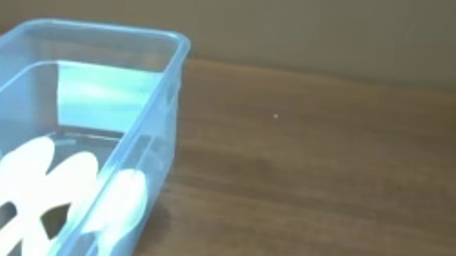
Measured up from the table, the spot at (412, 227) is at 0 millimeters.
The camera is 258 millimeters above the table.
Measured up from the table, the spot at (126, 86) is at 51 millimeters.
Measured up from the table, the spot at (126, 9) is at 43 millimeters.
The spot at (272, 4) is 68 millimeters above the table.
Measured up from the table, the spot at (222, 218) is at 0 millimeters.
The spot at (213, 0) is 66 millimeters above the table.
